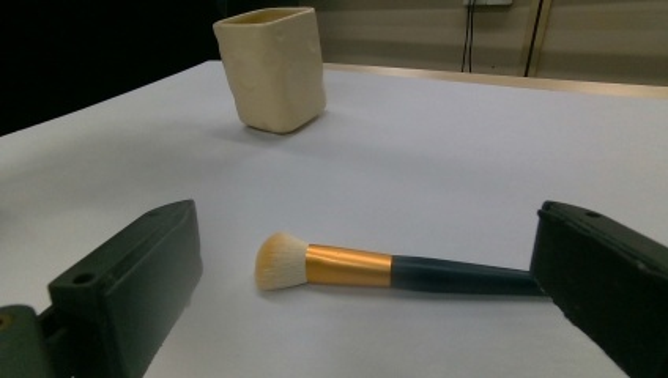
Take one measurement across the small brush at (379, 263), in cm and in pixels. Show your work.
Physical span ≈ 12.8 cm
Edges: (256, 261), (497, 266)
Span in the image = √((497 - 256)² + (266 - 261)²) = 241 px
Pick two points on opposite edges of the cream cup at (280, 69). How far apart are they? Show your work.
Physical span ≈ 9.5 cm
Edges: (227, 77), (321, 64)
Span in the image = √((321 - 227)² + (77 - 64)²) = 95 px
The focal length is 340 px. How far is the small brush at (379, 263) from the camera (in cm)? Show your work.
Depth = focal length × physical span / span in the image = 340 × 12.8 / 241 = 18.1 cm
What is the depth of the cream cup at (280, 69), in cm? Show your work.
Depth = focal length × physical span / span in the image = 340 × 9.5 / 95 = 34.0 cm
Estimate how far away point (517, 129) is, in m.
0.310
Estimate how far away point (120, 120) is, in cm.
45.4
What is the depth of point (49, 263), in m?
0.233
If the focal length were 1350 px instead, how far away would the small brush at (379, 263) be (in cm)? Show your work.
Depth = focal length × physical span / span in the image = 1350 × 12.8 / 241 = 71.7 cm
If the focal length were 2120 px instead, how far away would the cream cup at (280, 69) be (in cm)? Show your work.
Depth = focal length × physical span / span in the image = 2120 × 9.5 / 95 = 212.0 cm
